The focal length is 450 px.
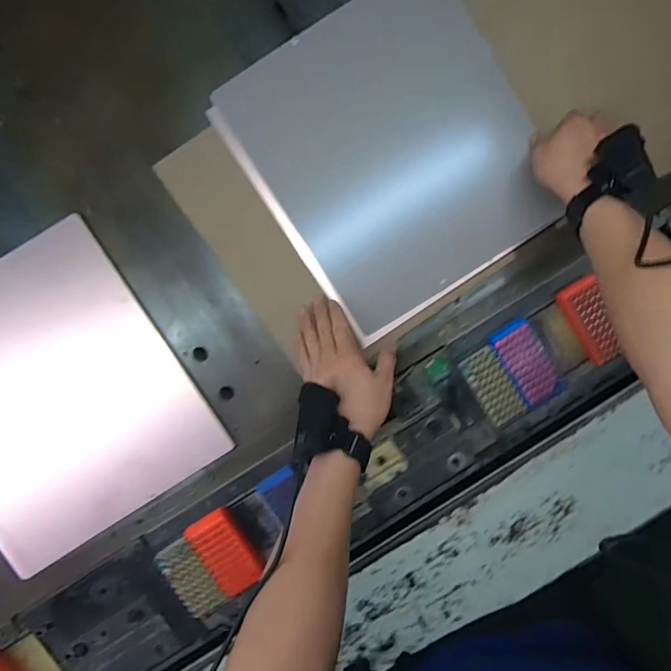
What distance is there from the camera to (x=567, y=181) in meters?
0.449

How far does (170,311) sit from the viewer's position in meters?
0.616

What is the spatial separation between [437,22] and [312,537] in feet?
2.006

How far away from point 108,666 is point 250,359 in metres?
0.467

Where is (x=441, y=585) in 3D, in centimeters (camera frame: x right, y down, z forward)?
(13.7, 32.1, 58.1)

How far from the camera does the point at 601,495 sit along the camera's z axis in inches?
21.87

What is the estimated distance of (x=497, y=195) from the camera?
633mm

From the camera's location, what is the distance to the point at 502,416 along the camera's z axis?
0.595 meters

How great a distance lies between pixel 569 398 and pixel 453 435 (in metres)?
0.170

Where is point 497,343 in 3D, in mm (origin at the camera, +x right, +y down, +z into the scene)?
(217, 10, 587)

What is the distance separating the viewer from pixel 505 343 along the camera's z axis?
585 millimetres

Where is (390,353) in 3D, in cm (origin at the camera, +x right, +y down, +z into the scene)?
(6.8, 2.1, 54.3)

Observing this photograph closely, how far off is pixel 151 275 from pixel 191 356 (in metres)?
0.117

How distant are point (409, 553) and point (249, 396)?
0.288 meters

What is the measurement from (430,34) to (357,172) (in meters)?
0.194

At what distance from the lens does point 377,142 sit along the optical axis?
63.1 cm

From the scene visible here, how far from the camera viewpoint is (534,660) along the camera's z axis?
580 millimetres

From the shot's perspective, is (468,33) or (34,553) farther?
(34,553)

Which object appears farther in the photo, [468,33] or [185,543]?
[185,543]

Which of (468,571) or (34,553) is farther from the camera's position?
(34,553)

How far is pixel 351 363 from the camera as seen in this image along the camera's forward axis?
518mm
